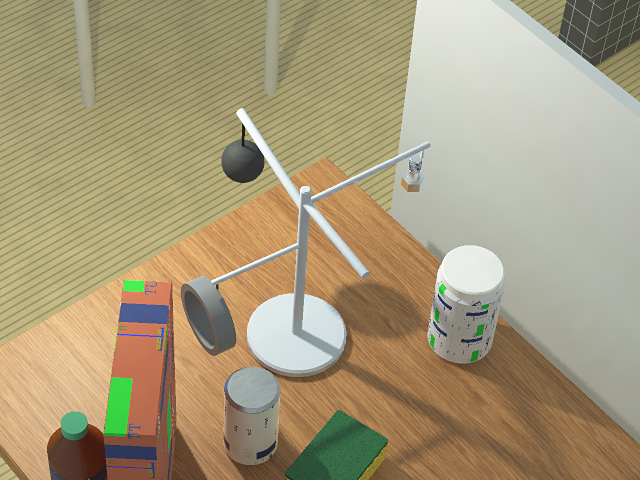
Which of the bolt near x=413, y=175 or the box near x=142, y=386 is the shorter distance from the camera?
box
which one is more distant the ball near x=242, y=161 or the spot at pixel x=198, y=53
spot at pixel x=198, y=53
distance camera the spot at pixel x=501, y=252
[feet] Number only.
7.8
